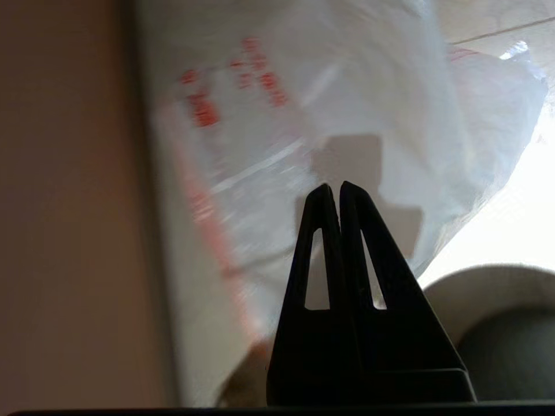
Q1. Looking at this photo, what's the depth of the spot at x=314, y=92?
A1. 535 millimetres

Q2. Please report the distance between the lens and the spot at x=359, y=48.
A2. 511 millimetres

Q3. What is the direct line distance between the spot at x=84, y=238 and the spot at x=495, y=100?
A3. 534 millimetres

